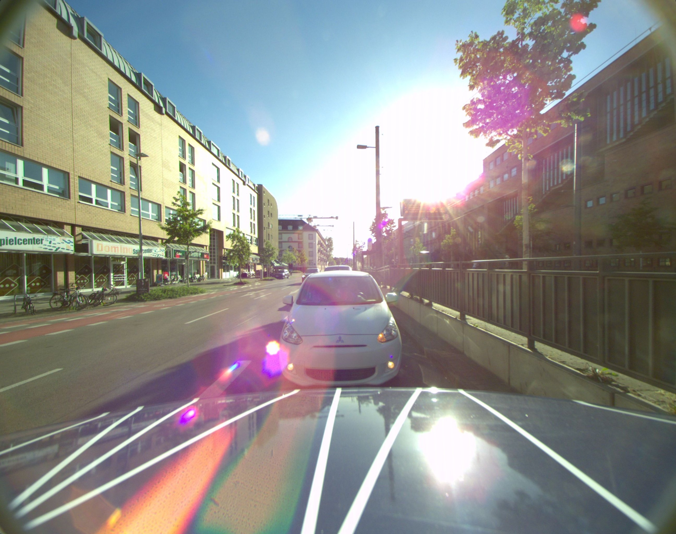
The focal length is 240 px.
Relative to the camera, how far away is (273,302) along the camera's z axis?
1233cm

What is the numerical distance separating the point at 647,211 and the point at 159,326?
32180mm

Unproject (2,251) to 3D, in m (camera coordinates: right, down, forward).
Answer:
(-16.91, -0.91, 11.92)

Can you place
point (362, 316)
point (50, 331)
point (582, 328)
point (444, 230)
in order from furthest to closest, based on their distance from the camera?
point (444, 230)
point (50, 331)
point (362, 316)
point (582, 328)

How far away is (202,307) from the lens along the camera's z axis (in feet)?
37.6

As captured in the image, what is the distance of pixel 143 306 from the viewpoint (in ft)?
40.8

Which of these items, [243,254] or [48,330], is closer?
[48,330]

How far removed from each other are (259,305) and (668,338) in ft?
37.6

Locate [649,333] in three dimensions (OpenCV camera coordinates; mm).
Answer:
(1987, 406, 1519)

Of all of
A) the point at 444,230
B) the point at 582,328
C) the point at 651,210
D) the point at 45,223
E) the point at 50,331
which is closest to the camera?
the point at 582,328

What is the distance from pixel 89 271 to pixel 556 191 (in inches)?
2000

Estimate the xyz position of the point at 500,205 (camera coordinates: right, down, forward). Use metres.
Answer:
(28.57, -11.46, 42.16)

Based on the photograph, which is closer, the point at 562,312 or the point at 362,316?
the point at 562,312

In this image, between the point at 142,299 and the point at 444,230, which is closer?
the point at 142,299

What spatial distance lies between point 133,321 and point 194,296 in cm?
916

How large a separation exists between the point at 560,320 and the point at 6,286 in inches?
905

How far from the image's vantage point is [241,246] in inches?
1067

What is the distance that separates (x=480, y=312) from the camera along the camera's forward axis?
337 cm

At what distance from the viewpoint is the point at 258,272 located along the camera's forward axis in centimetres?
4306

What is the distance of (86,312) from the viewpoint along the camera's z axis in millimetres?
10930

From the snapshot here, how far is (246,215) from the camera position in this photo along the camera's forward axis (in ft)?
144

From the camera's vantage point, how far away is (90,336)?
668 centimetres

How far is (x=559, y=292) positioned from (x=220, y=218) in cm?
3853
